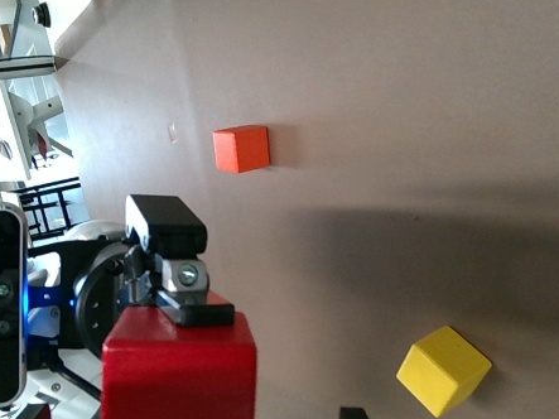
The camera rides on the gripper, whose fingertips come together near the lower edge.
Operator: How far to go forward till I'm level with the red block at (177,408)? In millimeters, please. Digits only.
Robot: 13
